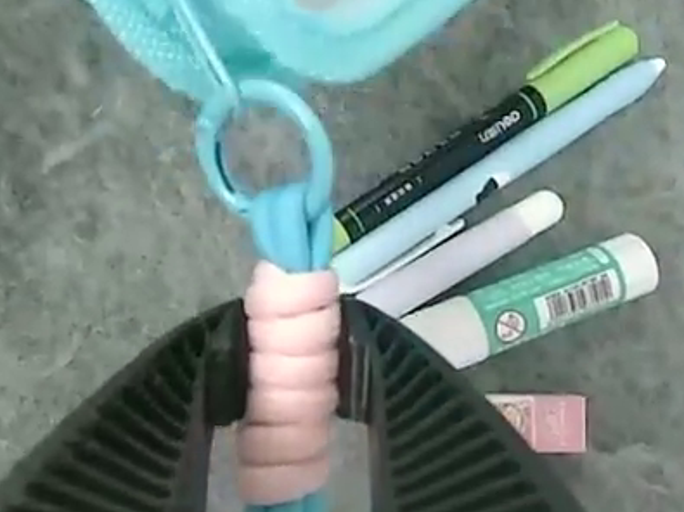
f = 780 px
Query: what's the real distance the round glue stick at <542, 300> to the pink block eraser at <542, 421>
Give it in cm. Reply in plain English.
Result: The distance separating the round glue stick at <542, 300> and the pink block eraser at <542, 421> is roughly 3.5 centimeters.
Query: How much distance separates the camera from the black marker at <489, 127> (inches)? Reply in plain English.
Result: Measured from the camera, the black marker at <489, 127> is 9.4 inches away.
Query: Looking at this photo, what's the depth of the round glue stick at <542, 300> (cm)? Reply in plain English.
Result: The camera is separated from the round glue stick at <542, 300> by 23.2 centimeters.
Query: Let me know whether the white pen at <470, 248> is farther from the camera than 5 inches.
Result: yes
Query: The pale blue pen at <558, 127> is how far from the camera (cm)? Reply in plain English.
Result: The pale blue pen at <558, 127> has a depth from the camera of 24.5 centimeters.
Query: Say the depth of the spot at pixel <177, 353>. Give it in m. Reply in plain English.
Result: The distance from the camera to the spot at pixel <177, 353> is 0.115 meters.
